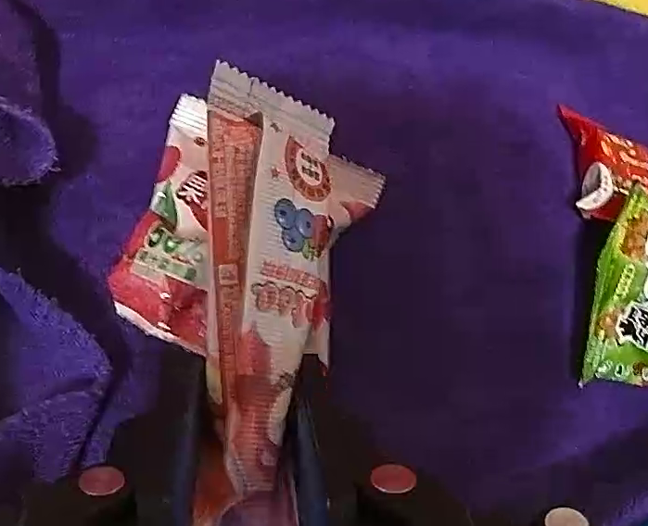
1. How big is the depth gap between the surface at [316, 39] and the surface at [196, 384]?
0.099 m
2. The surface at [542, 15]: less than 0.11 m from camera? Yes or no?
no
3. Range to the surface at [24, 178]?
0.134 m
4. Quick one: depth of the surface at [188, 122]?
0.164 m
5. I'd like to know the distance between the surface at [188, 122] and the surface at [196, 384].
0.091 m
